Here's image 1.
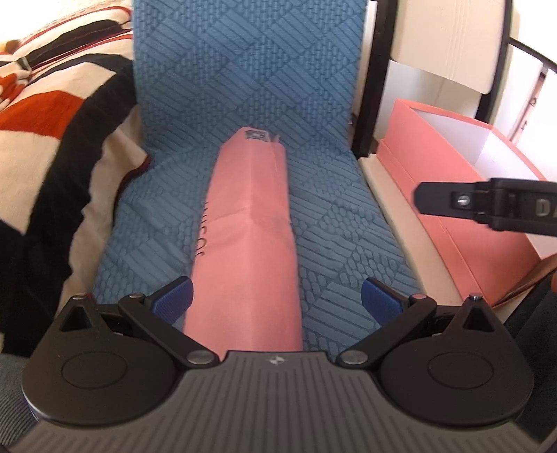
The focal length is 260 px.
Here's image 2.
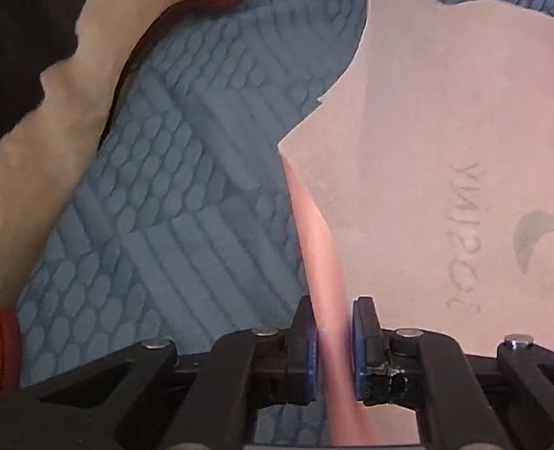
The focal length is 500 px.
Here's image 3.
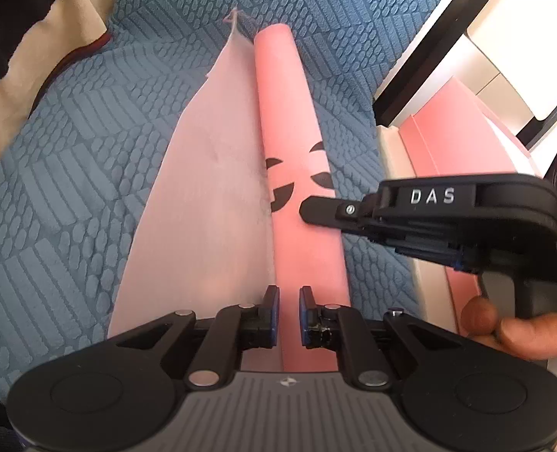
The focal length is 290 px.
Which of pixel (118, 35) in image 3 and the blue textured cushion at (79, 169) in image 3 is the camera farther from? pixel (118, 35) in image 3
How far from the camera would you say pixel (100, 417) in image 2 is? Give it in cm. 7.4
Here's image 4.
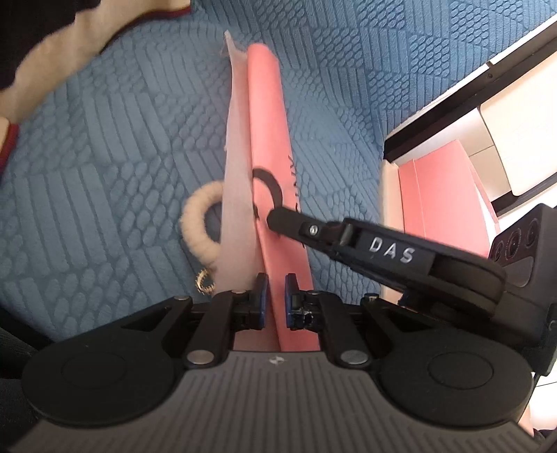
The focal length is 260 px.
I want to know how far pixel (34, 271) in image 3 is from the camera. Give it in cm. 14.3
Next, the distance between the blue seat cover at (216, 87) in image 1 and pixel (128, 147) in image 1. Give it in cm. 16.4
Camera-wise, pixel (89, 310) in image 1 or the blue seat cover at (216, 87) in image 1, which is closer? pixel (89, 310) in image 1
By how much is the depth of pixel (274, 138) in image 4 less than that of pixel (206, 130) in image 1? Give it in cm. 19.5
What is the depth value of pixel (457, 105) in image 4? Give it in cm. 32.8
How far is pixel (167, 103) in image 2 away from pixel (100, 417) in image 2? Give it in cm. 22.2
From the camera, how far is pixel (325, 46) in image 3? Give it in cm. 32.1
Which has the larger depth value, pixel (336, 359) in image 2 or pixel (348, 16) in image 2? pixel (348, 16) in image 2
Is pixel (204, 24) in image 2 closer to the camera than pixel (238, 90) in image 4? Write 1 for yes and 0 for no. 0
